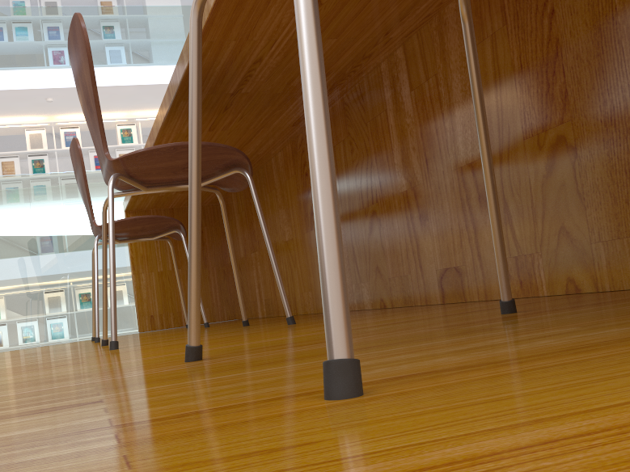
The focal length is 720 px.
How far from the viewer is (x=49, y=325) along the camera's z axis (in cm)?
310

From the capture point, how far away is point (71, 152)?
2448 mm

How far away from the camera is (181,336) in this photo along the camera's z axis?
5.43 feet

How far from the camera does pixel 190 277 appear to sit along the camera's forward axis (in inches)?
27.1

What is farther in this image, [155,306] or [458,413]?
[155,306]

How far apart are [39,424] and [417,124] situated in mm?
1273

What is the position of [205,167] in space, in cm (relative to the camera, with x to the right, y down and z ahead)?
(-24, -15, 155)

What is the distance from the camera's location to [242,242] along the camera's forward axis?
308 centimetres

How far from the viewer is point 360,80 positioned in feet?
5.79

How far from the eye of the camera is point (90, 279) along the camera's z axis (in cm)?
320

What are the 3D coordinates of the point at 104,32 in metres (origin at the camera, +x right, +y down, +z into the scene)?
(-2.43, -2.34, 8.28)

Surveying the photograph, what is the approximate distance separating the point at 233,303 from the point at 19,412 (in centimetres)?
294

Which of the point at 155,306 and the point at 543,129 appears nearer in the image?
the point at 543,129

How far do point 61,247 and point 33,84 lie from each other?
5347 millimetres

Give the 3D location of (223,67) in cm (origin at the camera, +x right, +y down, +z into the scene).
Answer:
(-19, -36, 153)

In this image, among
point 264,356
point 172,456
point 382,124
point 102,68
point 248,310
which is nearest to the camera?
point 172,456

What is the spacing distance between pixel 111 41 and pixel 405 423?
28.6ft

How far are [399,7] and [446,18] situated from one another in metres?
0.10

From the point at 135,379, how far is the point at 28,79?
8076 millimetres

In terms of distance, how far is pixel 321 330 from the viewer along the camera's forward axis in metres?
0.99

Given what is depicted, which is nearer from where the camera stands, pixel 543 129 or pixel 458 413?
pixel 458 413

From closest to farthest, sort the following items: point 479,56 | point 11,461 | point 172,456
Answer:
point 172,456, point 11,461, point 479,56

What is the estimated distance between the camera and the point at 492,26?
4.10ft
